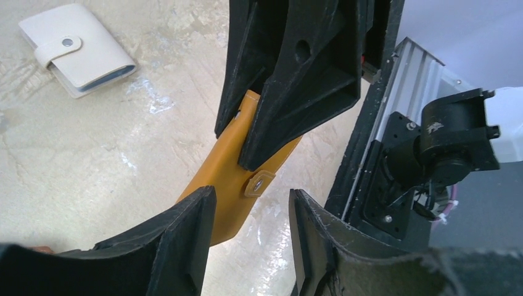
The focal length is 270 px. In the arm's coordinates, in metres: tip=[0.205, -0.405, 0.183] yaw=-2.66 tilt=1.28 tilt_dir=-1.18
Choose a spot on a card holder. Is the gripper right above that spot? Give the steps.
Card holder: at (225, 179)
Spot straight below the gripper: (238, 206)
Error right in the image: about -0.013 m
Error up in the image: about 0.010 m
Image right, in the arm's axes = (cos(yaw), sin(yaw)) = (cos(-2.66), sin(-2.66)) = (-0.886, -0.463)
Image up, in the arm's axes = (-sin(yaw), cos(yaw)) = (0.463, -0.886)
Move = error right * image right + error up * image up = -0.013 * (-0.886, -0.463) + 0.010 * (0.463, -0.886) = (0.016, -0.003) m
Target = tip + move = (0.205, -0.405) + (0.016, -0.003) = (0.221, -0.408) m
Distance to move = sqrt(0.016^2 + (-0.003)^2) = 0.016 m
Lined up (within 0.02 m)? 0.016 < 0.02, so yes
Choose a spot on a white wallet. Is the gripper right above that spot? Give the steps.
White wallet: at (76, 50)
Spot straight below the gripper: (238, 206)
Error right in the image: about -0.172 m
Error up in the image: about 0.184 m
Image right, in the arm's axes = (cos(yaw), sin(yaw)) = (cos(-2.66), sin(-2.66)) = (-0.886, -0.463)
Image up, in the arm's axes = (-sin(yaw), cos(yaw)) = (0.463, -0.886)
Move = error right * image right + error up * image up = -0.172 * (-0.886, -0.463) + 0.184 * (0.463, -0.886) = (0.238, -0.083) m
Target = tip + move = (0.205, -0.405) + (0.238, -0.083) = (0.443, -0.488) m
Distance to move = sqrt(0.238^2 + (-0.083)^2) = 0.252 m
Lined up (within 0.02 m)? 0.252 >= 0.02, so no
